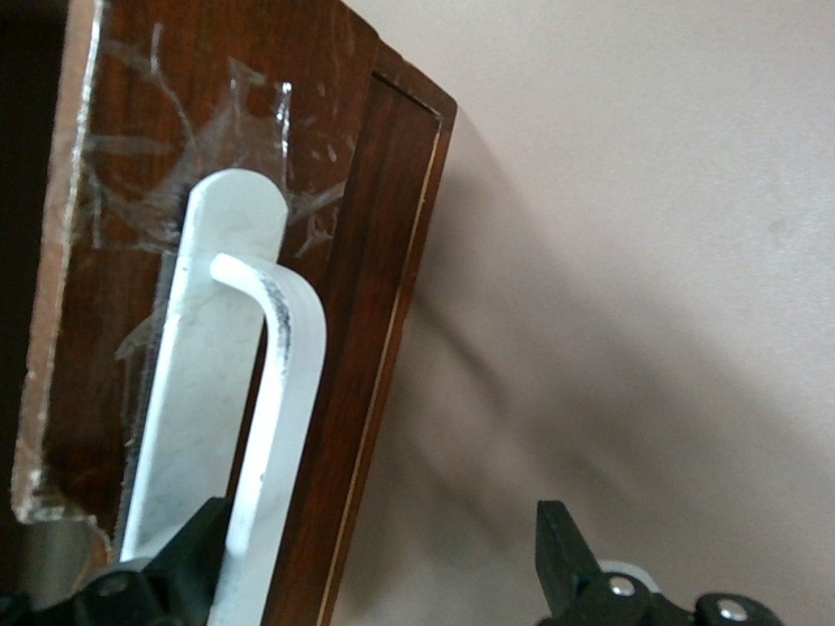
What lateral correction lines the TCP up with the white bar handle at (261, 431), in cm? From here, 2.9 centimeters to the left.
